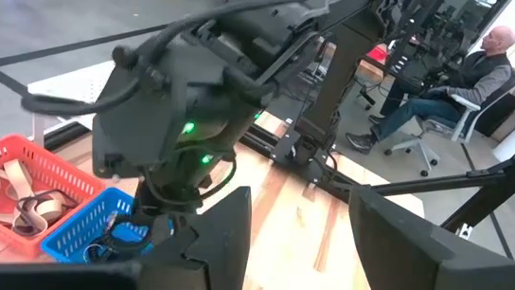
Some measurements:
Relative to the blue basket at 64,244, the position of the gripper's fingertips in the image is higher.
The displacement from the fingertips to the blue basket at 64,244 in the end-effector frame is 26.6 centimetres left, 18.2 centimetres down and 20.5 centimetres forward.
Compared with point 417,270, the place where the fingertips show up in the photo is higher.
